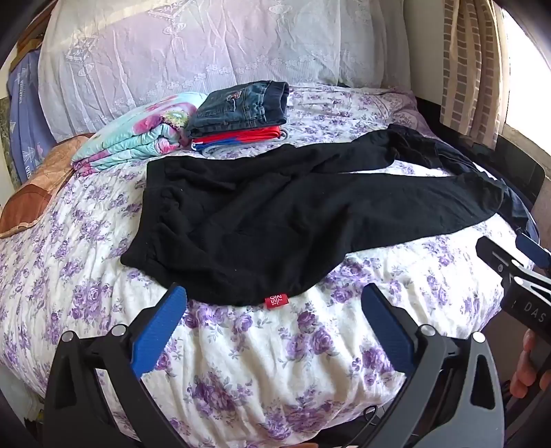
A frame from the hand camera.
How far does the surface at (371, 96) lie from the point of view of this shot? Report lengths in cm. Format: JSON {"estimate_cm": 74}
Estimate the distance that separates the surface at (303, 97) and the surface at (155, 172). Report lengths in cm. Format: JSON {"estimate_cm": 68}
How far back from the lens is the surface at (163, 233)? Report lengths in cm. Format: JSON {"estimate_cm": 23}
